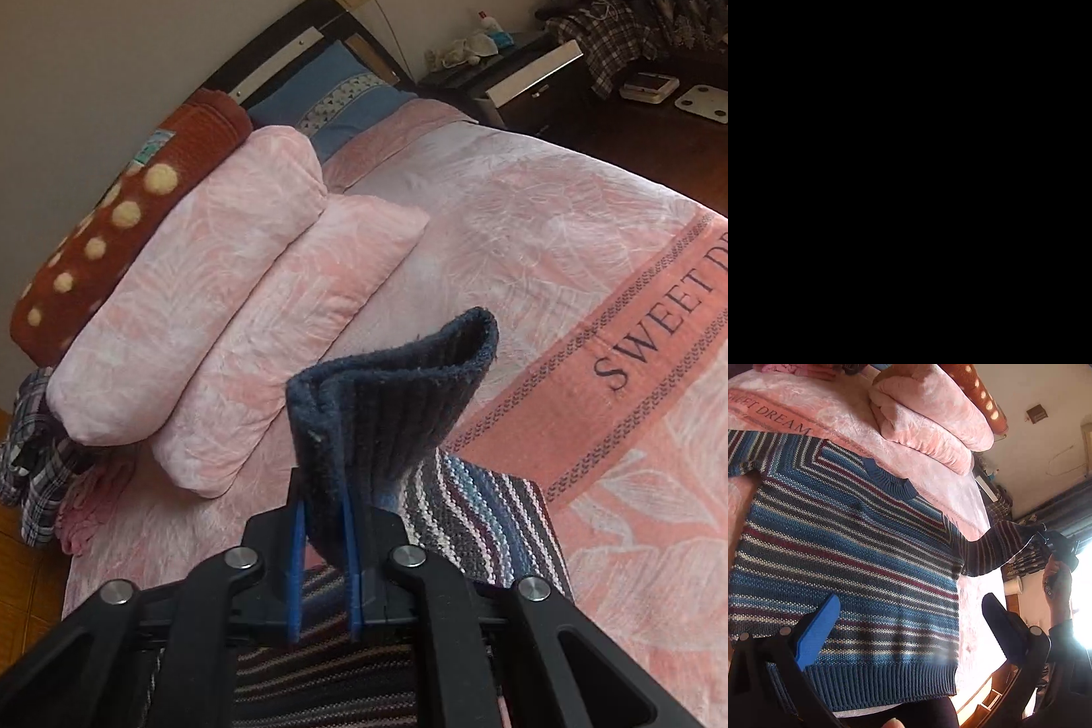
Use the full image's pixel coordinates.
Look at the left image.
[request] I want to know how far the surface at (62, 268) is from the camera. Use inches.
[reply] I'd estimate 18.4 inches.
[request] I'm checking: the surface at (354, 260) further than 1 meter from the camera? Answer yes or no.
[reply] No
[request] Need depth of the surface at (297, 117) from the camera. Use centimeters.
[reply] The surface at (297, 117) sits about 116.6 centimeters away.
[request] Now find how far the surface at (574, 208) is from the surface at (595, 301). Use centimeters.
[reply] roughly 18.7 centimeters
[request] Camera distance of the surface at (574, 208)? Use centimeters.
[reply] It's about 50.0 centimeters away.
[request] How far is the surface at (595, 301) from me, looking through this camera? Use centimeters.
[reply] 40.0 centimeters.
